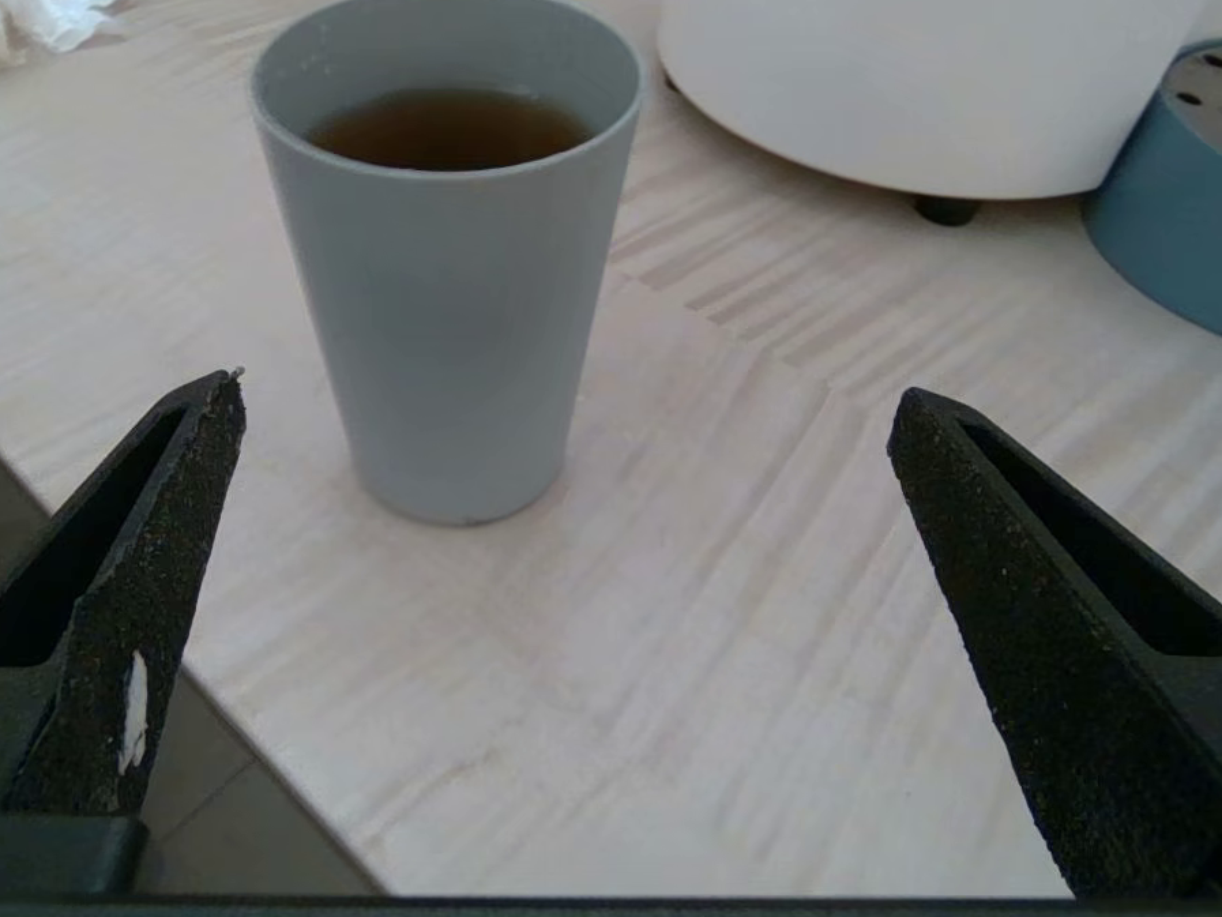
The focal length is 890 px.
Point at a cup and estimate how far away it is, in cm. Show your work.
Position in the image: (447, 251)
Edge pixels: (281, 214), (599, 284)
Size in pixels = √((599 − 281)² + (284 − 214)²) = 326 px
Real size ≈ 7.0 cm
Depth = focal length × real size / size in pixels = 890 × 7.0 / 326 = 19.1 cm
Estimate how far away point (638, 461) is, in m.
0.255
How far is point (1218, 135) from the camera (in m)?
0.284
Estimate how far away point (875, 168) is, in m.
0.322
